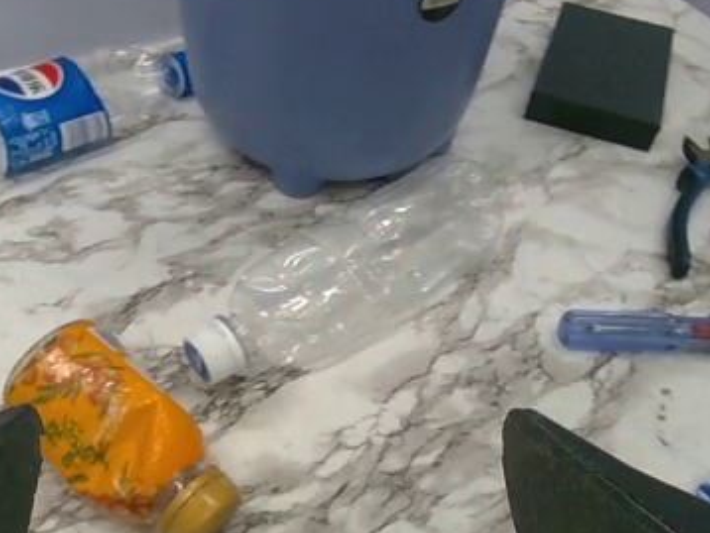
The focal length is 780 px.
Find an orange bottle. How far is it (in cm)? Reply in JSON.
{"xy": [125, 446], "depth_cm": 35.0}
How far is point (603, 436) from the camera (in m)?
0.427
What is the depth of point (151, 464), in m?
0.347
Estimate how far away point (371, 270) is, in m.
0.490
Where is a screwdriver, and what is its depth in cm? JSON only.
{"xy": [591, 329], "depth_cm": 45.9}
